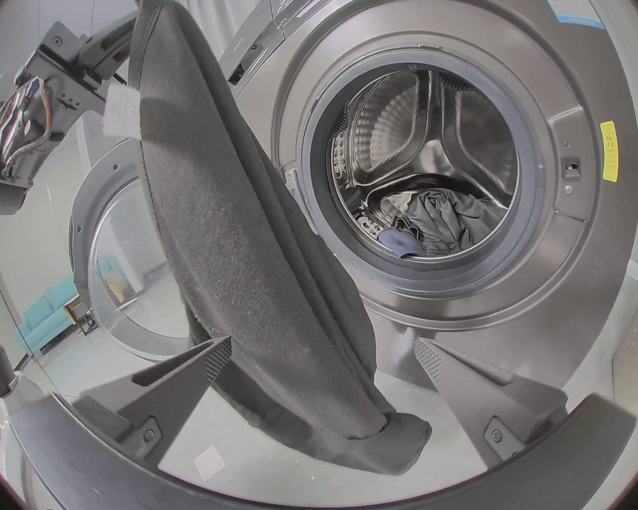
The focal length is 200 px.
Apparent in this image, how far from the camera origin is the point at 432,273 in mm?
290

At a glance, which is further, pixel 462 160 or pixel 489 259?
pixel 462 160

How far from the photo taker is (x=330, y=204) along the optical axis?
0.353m

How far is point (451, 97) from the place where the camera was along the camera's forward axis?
0.300 m

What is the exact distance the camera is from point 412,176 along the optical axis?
0.459m

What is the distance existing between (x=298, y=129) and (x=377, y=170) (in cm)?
31.9

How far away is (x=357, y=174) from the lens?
573 mm

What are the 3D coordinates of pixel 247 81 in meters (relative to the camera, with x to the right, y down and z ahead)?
(-0.131, -0.314, 0.266)

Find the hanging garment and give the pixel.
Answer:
(258, 269)

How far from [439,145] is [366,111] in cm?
21.3

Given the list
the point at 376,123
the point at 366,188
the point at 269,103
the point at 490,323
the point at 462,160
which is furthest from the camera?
the point at 366,188

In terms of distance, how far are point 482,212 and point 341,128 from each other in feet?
1.050

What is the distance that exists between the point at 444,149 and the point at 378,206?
0.263m

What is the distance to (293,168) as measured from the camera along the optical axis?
1.072 feet

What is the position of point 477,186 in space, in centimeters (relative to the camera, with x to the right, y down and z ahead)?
(36.8, -15.4, 36.1)

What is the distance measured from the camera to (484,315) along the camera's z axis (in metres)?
0.223

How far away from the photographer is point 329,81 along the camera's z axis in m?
0.196

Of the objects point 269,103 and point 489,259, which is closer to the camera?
point 489,259
